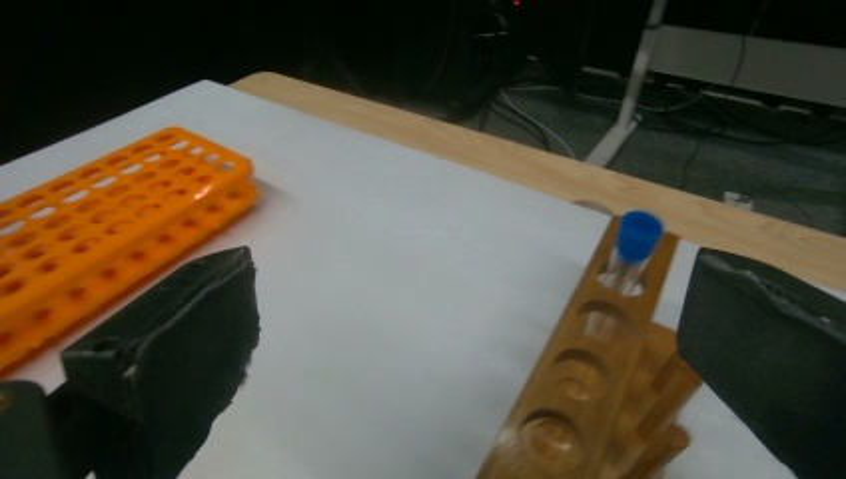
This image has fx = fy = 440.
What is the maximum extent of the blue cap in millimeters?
Estimated 21 mm.
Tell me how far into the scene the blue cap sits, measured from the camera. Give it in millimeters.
174 mm from the camera.
